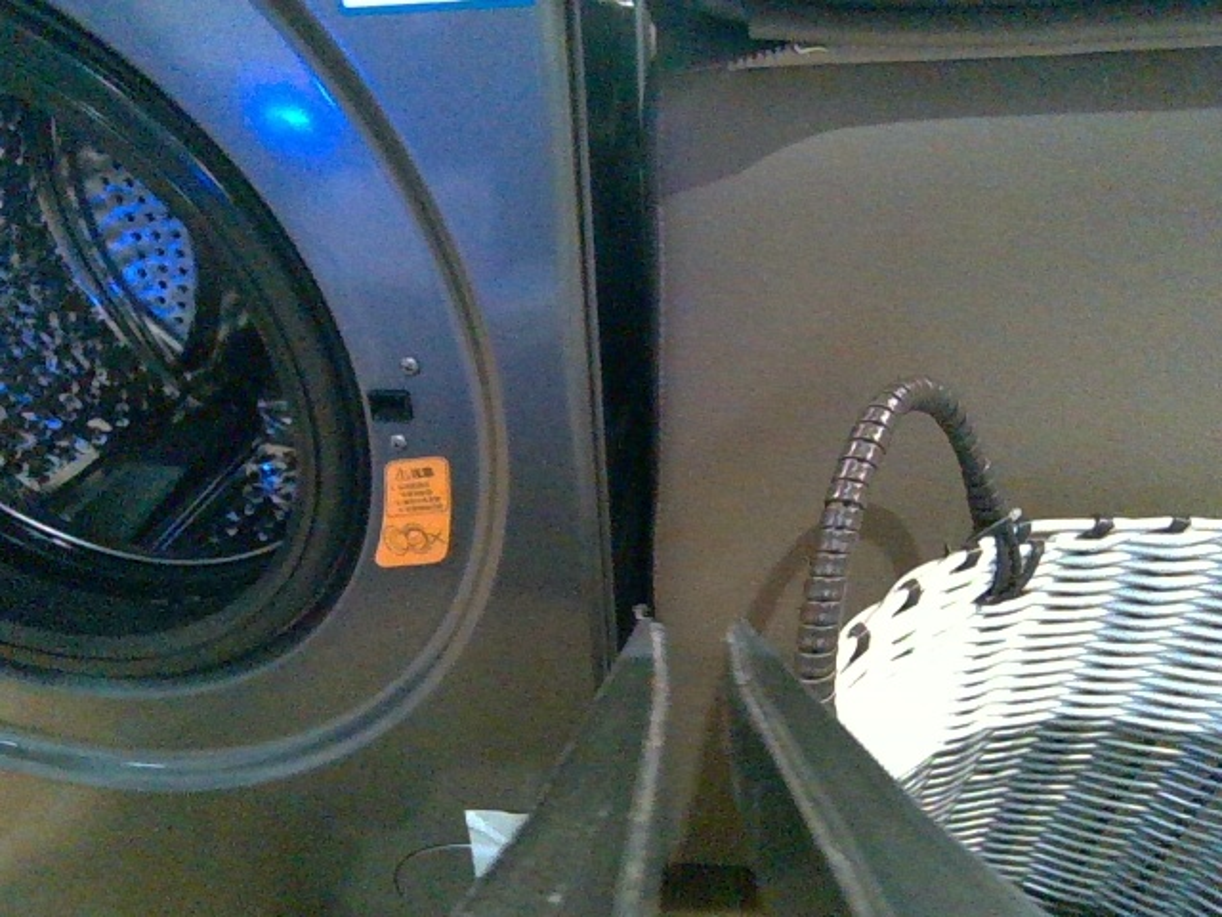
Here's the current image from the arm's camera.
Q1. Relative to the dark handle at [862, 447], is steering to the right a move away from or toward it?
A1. toward

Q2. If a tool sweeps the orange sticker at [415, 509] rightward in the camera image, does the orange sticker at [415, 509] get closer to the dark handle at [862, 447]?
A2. yes

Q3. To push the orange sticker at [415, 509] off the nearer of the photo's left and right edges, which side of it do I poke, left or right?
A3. right

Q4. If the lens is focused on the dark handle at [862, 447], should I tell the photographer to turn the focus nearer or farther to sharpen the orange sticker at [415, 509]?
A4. farther

